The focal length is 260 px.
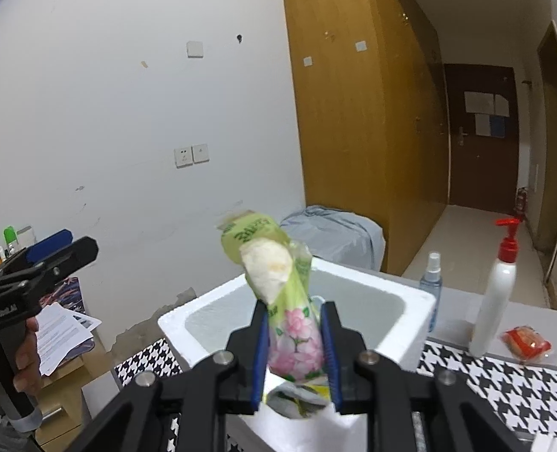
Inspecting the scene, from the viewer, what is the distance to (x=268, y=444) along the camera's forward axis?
97mm

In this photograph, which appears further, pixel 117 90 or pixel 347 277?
pixel 117 90

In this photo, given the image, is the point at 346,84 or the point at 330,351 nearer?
the point at 330,351

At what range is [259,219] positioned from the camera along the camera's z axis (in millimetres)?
133

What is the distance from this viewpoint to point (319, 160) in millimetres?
1583

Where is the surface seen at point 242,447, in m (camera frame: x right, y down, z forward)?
(-0.045, 0.239, 0.206)

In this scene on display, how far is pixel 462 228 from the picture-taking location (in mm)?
2409

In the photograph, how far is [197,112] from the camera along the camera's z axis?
1.101m

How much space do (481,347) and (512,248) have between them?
0.146 meters

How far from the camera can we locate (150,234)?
1035 mm

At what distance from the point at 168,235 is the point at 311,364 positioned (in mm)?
1125

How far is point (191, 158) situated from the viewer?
1.130 meters

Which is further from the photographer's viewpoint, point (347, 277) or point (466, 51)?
point (466, 51)

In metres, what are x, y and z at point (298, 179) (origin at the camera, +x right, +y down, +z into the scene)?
(0.129, -0.305, 1.685)

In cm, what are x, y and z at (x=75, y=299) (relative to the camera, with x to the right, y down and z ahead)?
(-59.3, 20.0, 56.4)

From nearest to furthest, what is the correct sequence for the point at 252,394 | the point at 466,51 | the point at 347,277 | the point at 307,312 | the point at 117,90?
1. the point at 252,394
2. the point at 307,312
3. the point at 347,277
4. the point at 117,90
5. the point at 466,51

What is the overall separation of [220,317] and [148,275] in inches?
38.29

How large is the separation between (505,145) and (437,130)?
132.2 centimetres

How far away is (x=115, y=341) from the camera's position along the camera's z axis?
93.1cm

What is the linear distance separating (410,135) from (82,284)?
2018 mm

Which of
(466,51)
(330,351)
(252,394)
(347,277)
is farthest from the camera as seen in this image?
(466,51)

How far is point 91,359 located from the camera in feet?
2.735

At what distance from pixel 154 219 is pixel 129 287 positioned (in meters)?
0.319
